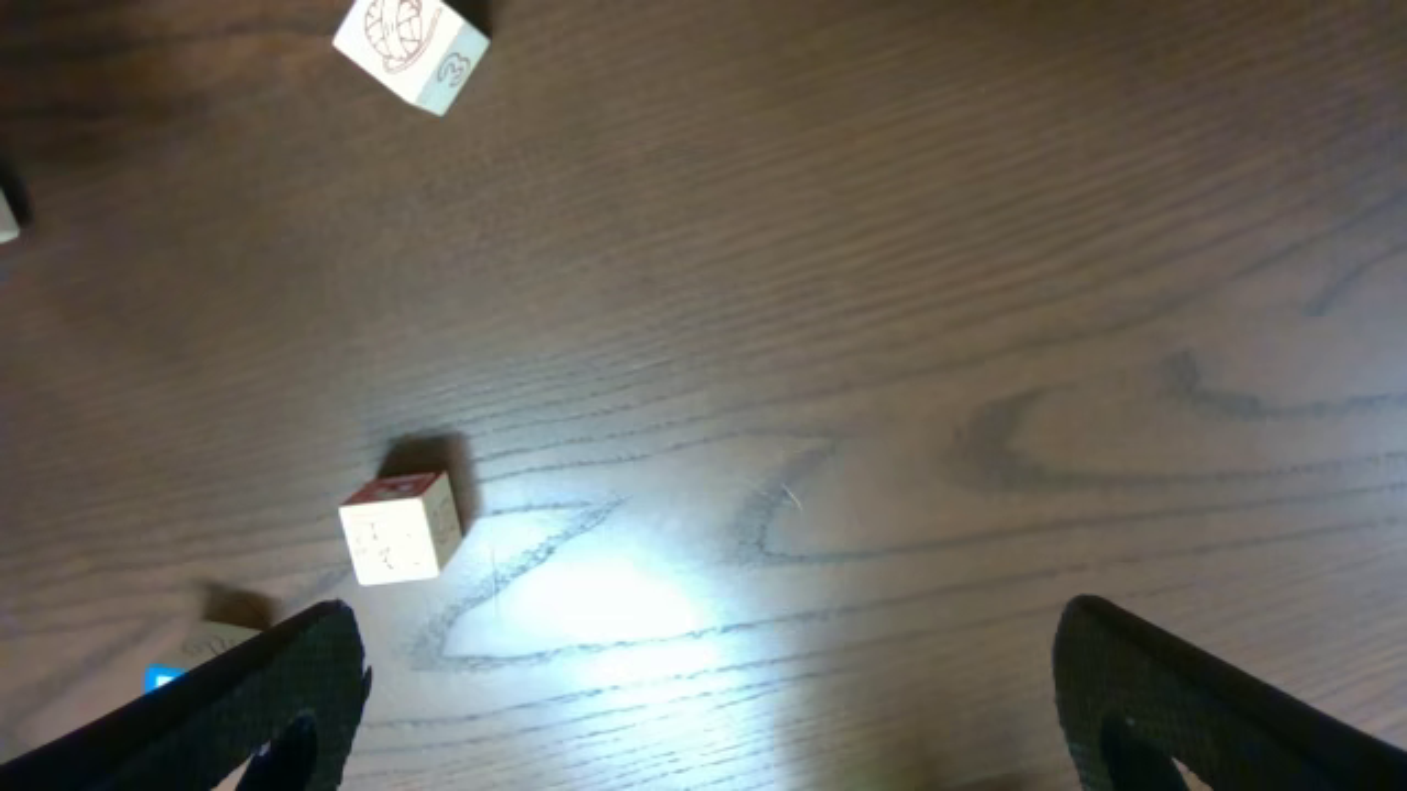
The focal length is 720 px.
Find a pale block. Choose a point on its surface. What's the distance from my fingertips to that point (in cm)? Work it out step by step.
Where the fingertips would meet: pixel (695, 654), depth ≈ 9.5 cm
Pale block: pixel (399, 515), depth ≈ 24.4 cm
Ahead = object depth − fingertip depth = 24.4 − 9.5 = 14.9 cm
Right of the fingertips ≈ -10.2 cm
Down from the fingertips ≈ 0.7 cm
Straight-line distance = √(ahead² + right² + down²) = √(14.9² + (-10.2)² + 0.7²) = 18.1 cm
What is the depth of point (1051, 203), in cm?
25.1
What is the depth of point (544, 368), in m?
0.27
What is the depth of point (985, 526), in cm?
27.7
